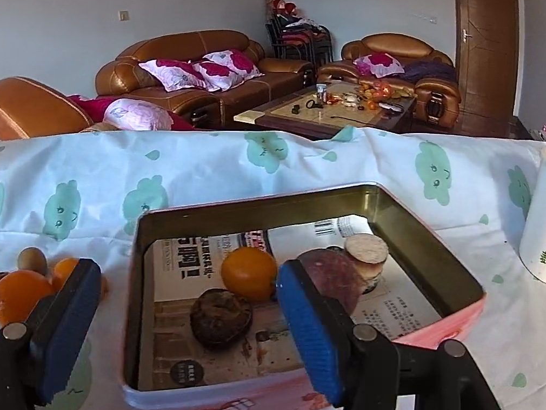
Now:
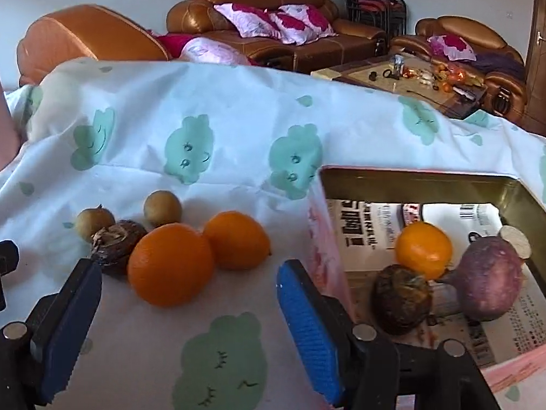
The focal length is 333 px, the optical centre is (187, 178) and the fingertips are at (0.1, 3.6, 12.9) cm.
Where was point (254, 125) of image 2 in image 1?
[111, 184]
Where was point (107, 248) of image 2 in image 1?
out of view
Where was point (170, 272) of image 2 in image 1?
[17, 307]
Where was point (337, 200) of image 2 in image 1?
[173, 239]
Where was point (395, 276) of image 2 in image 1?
[205, 299]
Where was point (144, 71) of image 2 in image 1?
[27, 148]
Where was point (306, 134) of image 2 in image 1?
[152, 185]
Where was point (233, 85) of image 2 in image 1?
[95, 151]
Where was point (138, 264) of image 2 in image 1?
out of view
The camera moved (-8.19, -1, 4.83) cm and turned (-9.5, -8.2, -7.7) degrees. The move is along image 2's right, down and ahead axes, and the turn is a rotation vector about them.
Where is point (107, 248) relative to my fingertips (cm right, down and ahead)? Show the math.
Same point in image 1: out of view, so can't triangulate
Depth by eye ≈ 18.7 cm
Right of the camera = (x - centre x) · depth / focal length = (107 - 187) · 18.7 / 333 = -4.5 cm
Down from the camera = (y - centre y) · depth / focal length = (248 - 178) · 18.7 / 333 = 3.9 cm
Offset = (right, down, depth) - fingertips = (-4.5, 3.9, 18.7) - (0.1, 3.6, 12.9) = (-4.6, 0.3, 5.8) cm
Between the fingers? no
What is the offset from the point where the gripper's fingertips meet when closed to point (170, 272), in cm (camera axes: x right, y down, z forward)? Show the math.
Same point in image 1: (17, 307)
Lens distortion: too large to triangulate
Depth by eye ≈ 15.7 cm
Right of the camera = (x - centre x) · depth / focal length = (170 - 187) · 15.7 / 333 = -0.8 cm
Down from the camera = (y - centre y) · depth / focal length = (272 - 178) · 15.7 / 333 = 4.4 cm
Offset = (right, down, depth) - fingertips = (-0.8, 4.4, 15.7) - (0.1, 3.6, 12.9) = (-0.9, 0.8, 2.8) cm
Between the fingers? no
